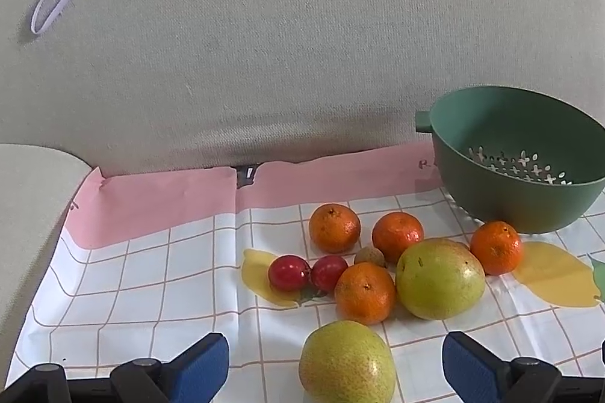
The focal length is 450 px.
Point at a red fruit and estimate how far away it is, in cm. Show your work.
Pixel: (330, 267)
Edges: (317, 288), (337, 255)
Span in pixels = sqrt((337 - 317)**2 + (288 - 255)**2) = 39 px
Actual span ~ 3.1 cm
Depth = focal length * actual span / span in pixels = 450 * 3.1 / 39 = 35.8 cm
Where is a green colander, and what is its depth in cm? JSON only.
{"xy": [524, 158], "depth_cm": 50.3}
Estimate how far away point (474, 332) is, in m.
0.342
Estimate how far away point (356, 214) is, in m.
0.407
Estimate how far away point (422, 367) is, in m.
0.324
